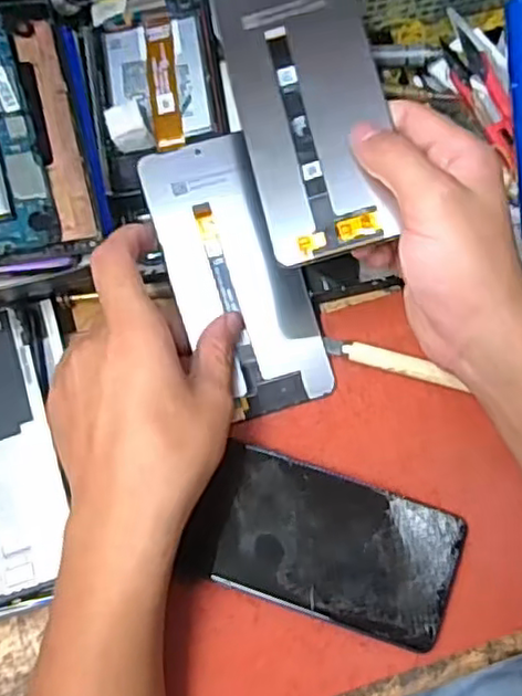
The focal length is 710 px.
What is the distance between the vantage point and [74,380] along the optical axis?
0.35 metres

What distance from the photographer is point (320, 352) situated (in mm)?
407

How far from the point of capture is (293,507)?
0.37 meters

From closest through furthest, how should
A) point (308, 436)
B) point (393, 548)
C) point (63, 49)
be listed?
1. point (393, 548)
2. point (308, 436)
3. point (63, 49)

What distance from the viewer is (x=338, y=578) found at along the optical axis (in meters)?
0.35

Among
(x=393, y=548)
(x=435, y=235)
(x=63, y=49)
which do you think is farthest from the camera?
(x=63, y=49)

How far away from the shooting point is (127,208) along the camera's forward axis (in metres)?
0.44

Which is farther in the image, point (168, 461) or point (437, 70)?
point (437, 70)

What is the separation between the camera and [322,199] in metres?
0.36

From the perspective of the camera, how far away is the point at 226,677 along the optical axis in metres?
0.35

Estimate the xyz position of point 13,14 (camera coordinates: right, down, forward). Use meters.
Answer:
(-0.136, -0.184, 0.438)

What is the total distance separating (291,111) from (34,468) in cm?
22.9

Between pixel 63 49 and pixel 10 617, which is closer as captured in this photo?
pixel 10 617

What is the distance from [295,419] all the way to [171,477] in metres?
0.10

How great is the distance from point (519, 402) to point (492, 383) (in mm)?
15

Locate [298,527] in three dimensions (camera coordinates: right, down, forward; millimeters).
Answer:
(20, 96, 363)

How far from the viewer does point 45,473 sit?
1.263 feet

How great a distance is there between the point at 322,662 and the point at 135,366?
0.18m

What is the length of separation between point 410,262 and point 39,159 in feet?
0.68

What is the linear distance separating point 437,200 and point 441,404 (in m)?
0.13

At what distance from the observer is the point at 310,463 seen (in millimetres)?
381

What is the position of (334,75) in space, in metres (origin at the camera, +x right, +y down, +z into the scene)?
(0.038, -0.134, 0.370)
